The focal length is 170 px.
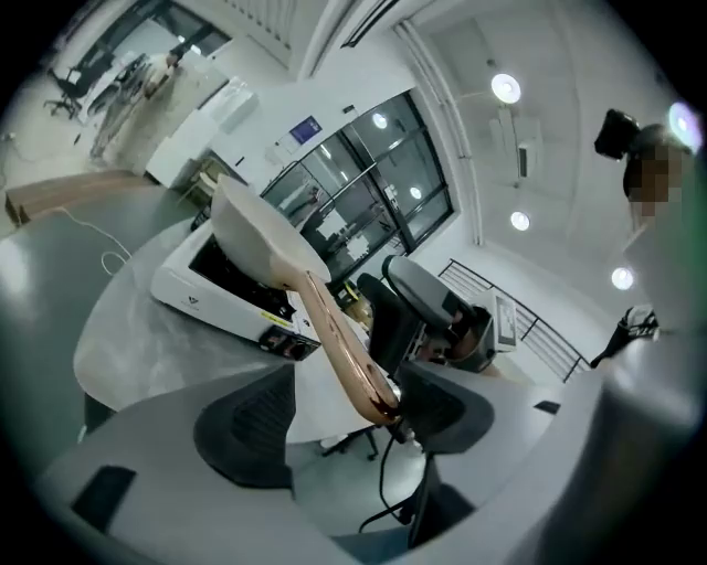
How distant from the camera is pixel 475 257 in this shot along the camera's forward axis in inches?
166.26

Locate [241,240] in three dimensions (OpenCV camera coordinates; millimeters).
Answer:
(-132, -53, 182)

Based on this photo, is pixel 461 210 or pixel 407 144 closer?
pixel 407 144

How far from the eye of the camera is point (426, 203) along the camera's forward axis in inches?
147.76

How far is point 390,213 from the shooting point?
3461mm

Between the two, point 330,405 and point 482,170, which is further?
point 482,170

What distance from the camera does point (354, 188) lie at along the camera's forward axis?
2902 mm

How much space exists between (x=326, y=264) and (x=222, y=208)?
340.3cm

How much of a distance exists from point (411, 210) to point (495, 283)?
291.5 centimetres

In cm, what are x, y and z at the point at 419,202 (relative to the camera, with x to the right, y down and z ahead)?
(173.3, -197.3, 367.4)

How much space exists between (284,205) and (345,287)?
227.4cm

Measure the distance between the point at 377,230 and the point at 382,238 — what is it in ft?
0.94

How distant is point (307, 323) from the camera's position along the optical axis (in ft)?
1.12

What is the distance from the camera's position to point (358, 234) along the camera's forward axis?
3.46 meters

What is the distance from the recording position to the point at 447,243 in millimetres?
4280

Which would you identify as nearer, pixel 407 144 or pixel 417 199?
pixel 407 144

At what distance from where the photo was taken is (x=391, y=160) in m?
2.89

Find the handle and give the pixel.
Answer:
[337, 341]
